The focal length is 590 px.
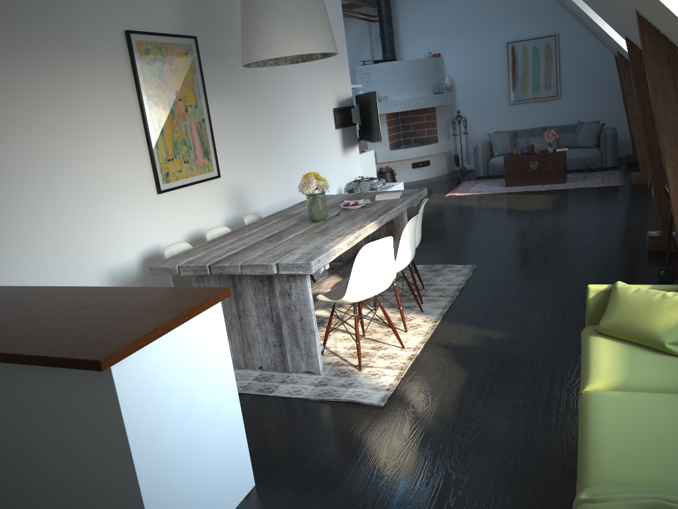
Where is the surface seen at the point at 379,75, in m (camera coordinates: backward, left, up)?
(-11.22, -0.78, 3.41)

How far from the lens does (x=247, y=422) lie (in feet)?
10.5

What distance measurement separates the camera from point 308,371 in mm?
3651

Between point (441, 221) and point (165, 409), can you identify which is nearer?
point (165, 409)

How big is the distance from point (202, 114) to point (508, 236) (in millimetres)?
3444

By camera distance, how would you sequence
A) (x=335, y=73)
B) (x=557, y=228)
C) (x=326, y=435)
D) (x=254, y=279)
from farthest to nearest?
(x=335, y=73) → (x=557, y=228) → (x=254, y=279) → (x=326, y=435)

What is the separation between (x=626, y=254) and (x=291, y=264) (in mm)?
3407

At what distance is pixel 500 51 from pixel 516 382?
9.71 metres

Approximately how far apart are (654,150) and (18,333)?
491cm

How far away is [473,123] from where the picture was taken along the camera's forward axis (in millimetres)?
12036

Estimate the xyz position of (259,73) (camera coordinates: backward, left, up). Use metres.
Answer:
(-5.84, 0.79, 1.80)

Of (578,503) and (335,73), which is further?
(335,73)

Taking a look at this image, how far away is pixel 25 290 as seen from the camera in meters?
2.87

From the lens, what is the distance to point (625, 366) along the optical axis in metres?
2.31

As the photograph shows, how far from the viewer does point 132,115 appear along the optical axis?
4.26m

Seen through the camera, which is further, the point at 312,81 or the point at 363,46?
the point at 363,46

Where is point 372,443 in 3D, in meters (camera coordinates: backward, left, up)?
(-2.83, -0.16, -0.91)

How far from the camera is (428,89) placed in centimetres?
1155

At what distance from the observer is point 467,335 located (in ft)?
12.9

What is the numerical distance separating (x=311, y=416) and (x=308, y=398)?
21 cm

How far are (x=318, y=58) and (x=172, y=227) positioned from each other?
1.73 metres

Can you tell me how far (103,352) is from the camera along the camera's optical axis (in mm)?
1891

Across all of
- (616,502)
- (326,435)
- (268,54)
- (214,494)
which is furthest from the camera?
(268,54)
